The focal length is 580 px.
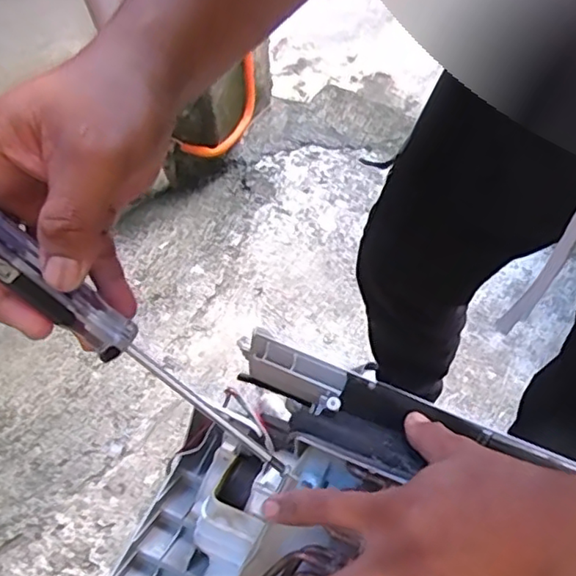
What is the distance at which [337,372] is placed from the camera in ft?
1.376

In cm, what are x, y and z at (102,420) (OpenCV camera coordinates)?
(-35.9, 26.0, 110.7)

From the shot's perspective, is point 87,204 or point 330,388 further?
point 330,388

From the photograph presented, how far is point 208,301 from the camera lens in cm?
128.8

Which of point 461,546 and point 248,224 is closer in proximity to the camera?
point 461,546

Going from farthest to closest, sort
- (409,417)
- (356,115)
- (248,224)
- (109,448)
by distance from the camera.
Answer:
(356,115), (248,224), (109,448), (409,417)

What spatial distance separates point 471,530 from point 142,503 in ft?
2.839

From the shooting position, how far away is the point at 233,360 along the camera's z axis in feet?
3.909

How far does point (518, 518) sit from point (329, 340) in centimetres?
94.6

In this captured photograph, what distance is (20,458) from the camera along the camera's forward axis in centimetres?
110.0

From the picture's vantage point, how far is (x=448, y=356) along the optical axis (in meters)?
0.865

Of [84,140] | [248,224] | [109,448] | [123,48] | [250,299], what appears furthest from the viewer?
[248,224]

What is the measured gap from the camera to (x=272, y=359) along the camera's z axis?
0.434m

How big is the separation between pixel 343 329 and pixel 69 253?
98.3 cm

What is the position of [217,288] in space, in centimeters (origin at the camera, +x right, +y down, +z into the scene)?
(-15.5, 0.6, 130.3)

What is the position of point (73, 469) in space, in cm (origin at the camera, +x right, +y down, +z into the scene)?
(-40.4, 34.5, 106.2)

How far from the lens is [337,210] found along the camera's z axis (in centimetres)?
142.6

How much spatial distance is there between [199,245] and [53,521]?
68.6cm

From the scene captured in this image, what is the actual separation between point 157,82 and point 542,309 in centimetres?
110.2

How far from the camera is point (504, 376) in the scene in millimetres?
1146

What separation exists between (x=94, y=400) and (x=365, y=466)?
0.925 m

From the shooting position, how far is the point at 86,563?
947 mm

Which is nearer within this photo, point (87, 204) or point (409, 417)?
point (87, 204)
